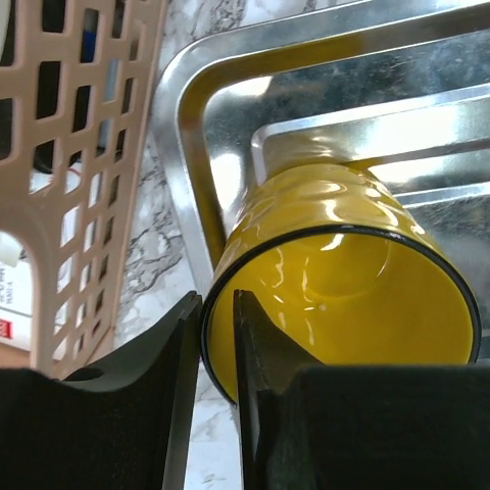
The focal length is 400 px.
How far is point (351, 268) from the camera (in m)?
0.186
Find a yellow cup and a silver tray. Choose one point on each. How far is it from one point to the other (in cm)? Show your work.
Yellow cup: at (337, 262), depth ≈ 18.8 cm
Silver tray: at (434, 94), depth ≈ 16.9 cm
Offset across the image ≈ 8.1 cm
Depth offset = 18.8 - 16.9 = 1.9 cm
Total distance = √(offset across the image² + depth offset²) = √(8.1² + 1.9²) = 8.3 cm
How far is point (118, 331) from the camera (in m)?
0.248
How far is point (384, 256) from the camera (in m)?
0.182
